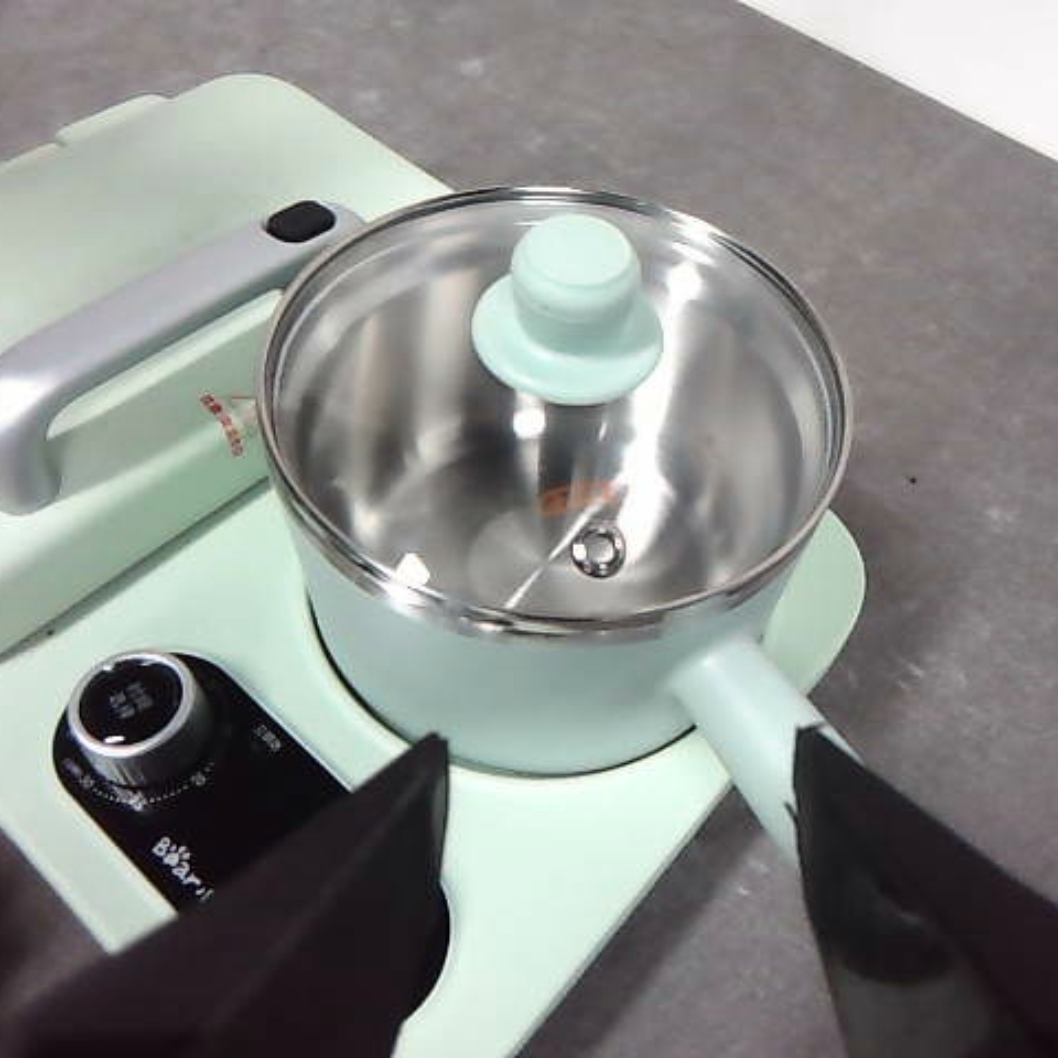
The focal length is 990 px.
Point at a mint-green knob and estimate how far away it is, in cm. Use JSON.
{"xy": [565, 329], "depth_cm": 24.0}
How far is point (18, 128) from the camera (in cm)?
52.8
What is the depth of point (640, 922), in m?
0.33
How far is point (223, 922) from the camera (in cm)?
8.0
